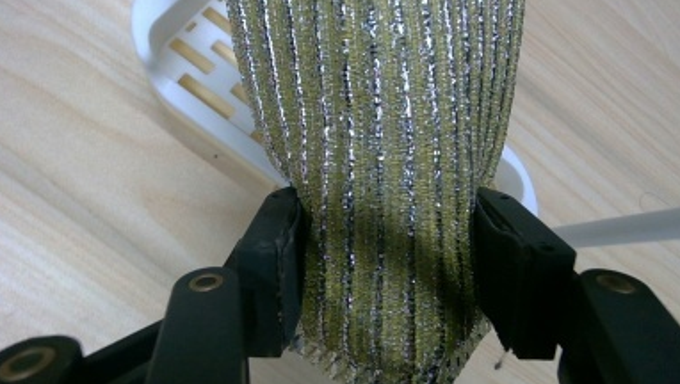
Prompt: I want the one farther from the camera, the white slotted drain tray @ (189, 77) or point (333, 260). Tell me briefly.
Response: Probably the white slotted drain tray @ (189, 77).

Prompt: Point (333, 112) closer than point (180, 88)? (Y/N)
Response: Y

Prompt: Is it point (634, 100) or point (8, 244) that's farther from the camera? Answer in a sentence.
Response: That would be point (634, 100).

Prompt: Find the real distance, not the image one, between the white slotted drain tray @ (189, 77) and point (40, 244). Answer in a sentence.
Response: My estimate is 75mm.

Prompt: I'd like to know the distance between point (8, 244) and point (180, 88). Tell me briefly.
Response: About 76mm apart.

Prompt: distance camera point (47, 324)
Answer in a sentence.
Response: I'd say 127mm.

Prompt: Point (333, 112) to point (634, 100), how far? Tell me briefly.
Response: About 222mm, straight-line.

